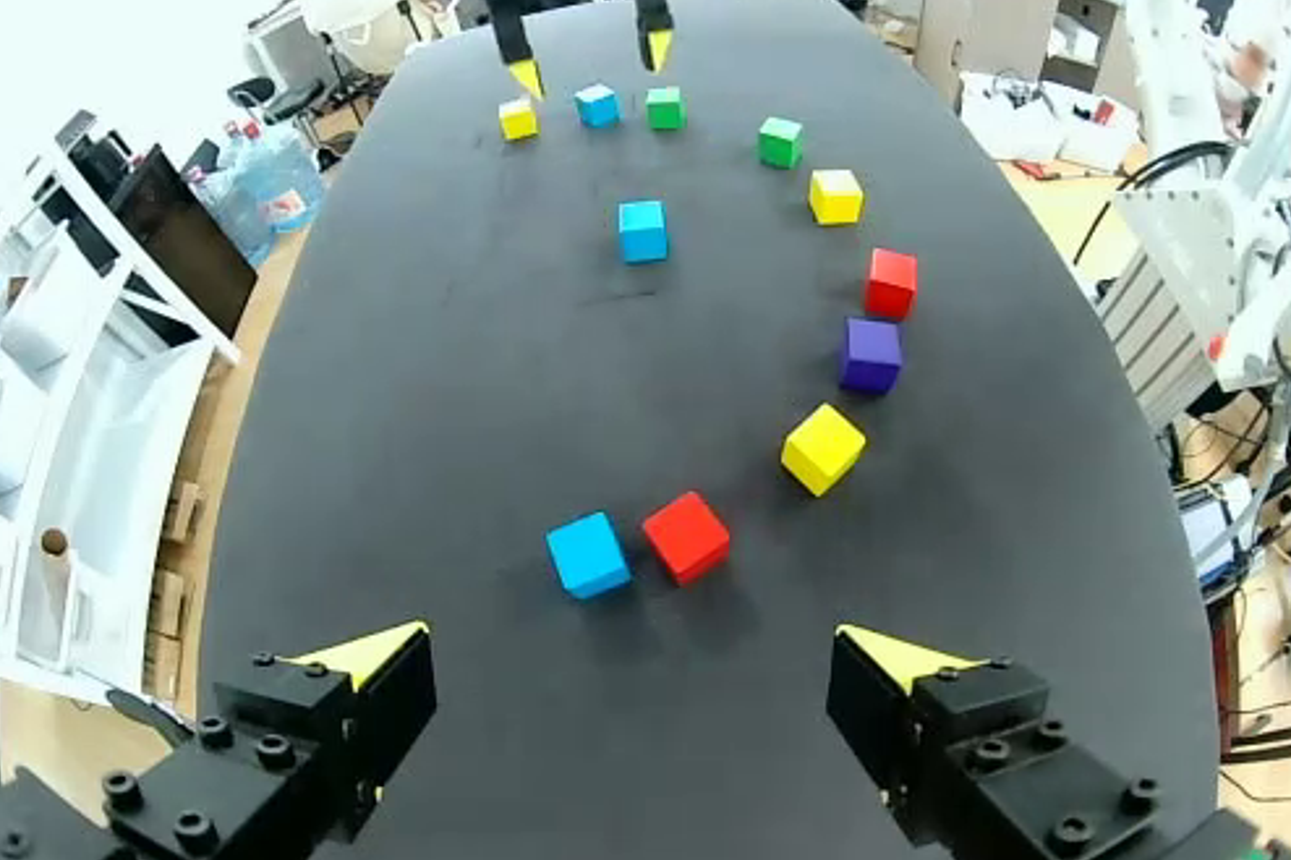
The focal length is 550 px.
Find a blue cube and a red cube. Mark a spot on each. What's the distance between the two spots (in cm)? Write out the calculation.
Blue cube: at (589, 558), depth: about 25.3 cm
Red cube: at (688, 537), depth: about 25.1 cm
Gap across the image: about 4.7 cm
Depth gap = 25.3 - 25.1 = 0.2 cm
Distance = sqrt(gap across the image^2 + depth gap^2) = sqrt(4.7^2 + 0.2^2) = 4.7 cm
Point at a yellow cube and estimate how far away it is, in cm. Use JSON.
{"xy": [821, 448], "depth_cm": 26.1}
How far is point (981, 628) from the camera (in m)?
0.231
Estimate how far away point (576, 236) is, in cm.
39.9
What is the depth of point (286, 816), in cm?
4.8
